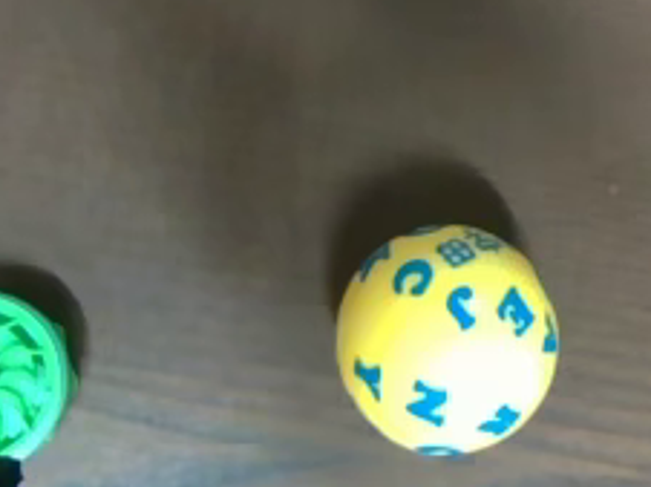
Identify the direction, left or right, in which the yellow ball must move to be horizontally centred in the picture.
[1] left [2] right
[1]
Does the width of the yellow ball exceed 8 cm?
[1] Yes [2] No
[2]
